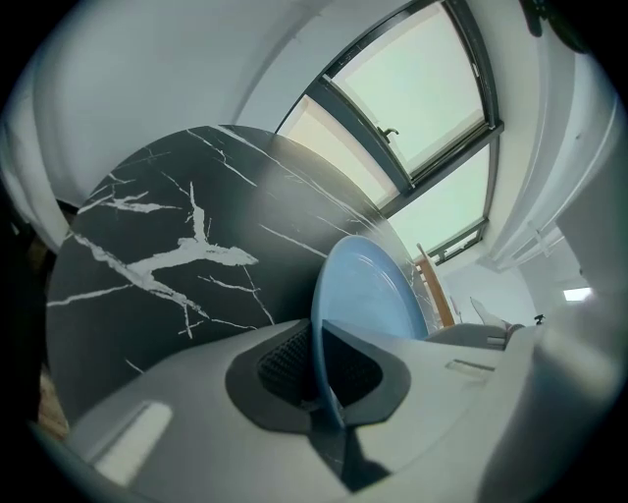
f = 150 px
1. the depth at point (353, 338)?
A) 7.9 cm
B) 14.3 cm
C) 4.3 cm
A) 7.9 cm
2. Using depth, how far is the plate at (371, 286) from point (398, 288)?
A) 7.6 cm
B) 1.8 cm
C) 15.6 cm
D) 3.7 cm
A) 7.6 cm
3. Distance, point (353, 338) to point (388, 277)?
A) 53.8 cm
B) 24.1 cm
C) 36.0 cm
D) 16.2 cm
D) 16.2 cm
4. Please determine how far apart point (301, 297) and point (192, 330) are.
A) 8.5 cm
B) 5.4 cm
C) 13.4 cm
A) 8.5 cm
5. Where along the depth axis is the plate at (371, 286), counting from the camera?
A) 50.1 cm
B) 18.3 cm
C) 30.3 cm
B) 18.3 cm
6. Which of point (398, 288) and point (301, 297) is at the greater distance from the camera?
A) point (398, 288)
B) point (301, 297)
A) point (398, 288)
